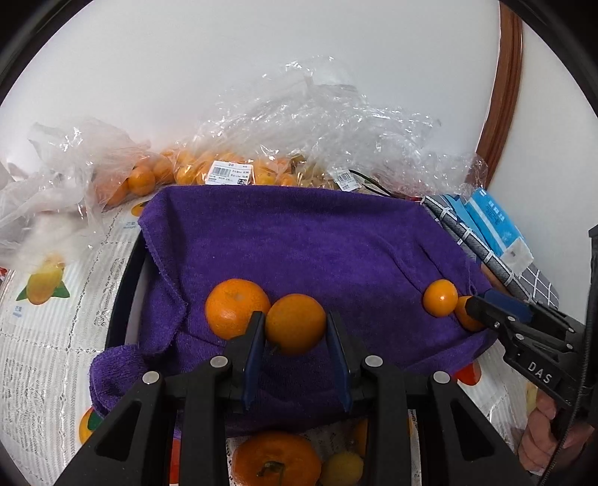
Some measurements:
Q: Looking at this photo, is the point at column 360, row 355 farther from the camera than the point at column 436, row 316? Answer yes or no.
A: No
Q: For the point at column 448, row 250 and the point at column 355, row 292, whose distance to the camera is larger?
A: The point at column 448, row 250.
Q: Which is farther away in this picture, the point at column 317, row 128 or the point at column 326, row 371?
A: Looks like the point at column 317, row 128.
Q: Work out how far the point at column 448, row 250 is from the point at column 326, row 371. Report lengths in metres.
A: Somewhere around 0.208 m.
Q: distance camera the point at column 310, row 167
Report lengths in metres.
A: 0.302 m or so.
